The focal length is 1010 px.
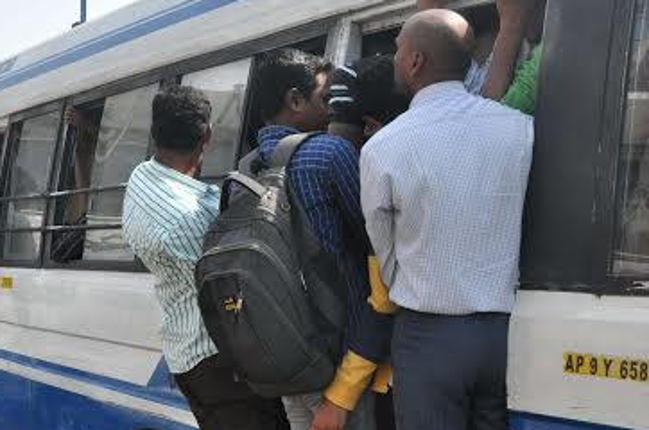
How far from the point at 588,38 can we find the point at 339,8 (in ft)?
3.79

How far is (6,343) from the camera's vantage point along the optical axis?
546 cm

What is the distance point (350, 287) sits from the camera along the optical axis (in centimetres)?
299

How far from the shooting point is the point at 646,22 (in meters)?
2.48

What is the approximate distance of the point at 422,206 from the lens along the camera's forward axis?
266cm

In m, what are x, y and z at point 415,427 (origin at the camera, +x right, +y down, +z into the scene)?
(0.24, 0.57, 2.66)

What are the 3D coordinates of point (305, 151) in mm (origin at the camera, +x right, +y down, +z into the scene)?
(-57, -189, 3042)

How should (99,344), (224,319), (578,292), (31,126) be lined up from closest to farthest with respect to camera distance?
(578,292), (224,319), (99,344), (31,126)

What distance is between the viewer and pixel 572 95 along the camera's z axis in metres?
2.58

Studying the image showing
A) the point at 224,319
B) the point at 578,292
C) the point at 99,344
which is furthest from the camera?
the point at 99,344

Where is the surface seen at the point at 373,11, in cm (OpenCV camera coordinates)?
(16, -67, 340)

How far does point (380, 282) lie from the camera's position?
2.84m

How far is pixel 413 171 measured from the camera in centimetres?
268

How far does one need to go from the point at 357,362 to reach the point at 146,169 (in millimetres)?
1129

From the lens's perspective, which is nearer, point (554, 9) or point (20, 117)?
point (554, 9)

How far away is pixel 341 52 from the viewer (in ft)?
11.4

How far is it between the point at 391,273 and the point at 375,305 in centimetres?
14

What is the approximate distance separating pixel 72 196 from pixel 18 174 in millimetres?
795

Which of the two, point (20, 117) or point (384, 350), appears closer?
point (384, 350)

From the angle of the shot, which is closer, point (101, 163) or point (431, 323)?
point (431, 323)

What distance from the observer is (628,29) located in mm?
2493

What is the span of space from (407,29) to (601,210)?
0.78 meters

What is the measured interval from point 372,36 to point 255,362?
51.6 inches
